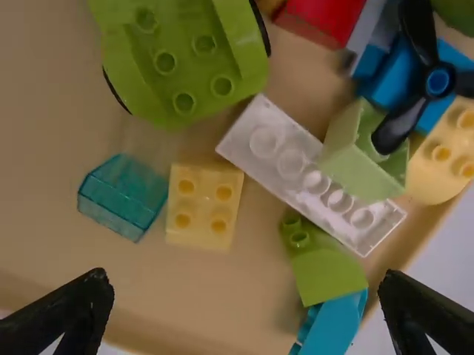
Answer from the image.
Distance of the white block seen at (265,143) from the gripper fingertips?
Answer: 6 centimeters.
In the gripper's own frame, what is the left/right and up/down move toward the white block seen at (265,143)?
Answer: 1 centimeter right and 3 centimeters up.
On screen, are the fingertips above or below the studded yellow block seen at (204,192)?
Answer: The fingertips appear below the studded yellow block seen at (204,192) in the image.
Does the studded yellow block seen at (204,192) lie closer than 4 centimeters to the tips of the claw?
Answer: No.
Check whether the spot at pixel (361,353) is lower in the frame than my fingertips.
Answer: Yes.
